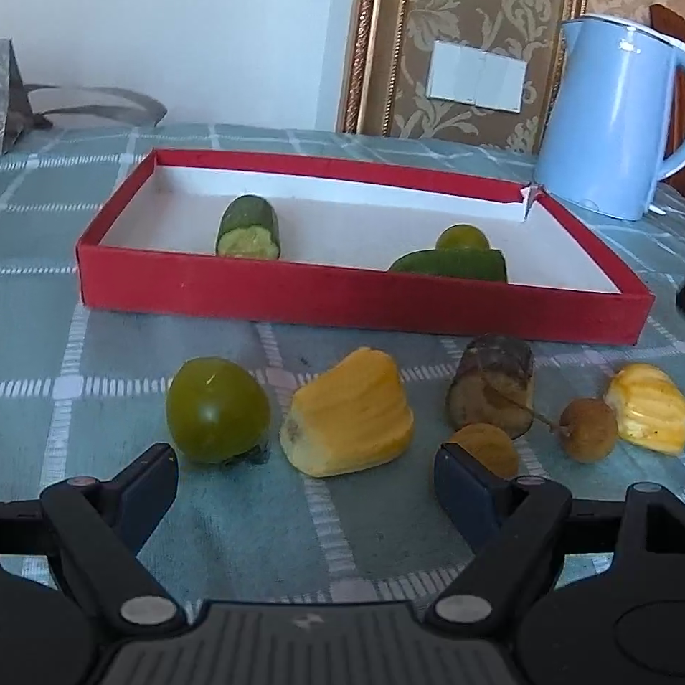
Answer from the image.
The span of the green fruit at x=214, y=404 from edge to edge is 0.034 meters.
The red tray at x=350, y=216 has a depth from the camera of 0.383 meters.
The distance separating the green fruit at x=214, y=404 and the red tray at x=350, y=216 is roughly 0.249 meters.
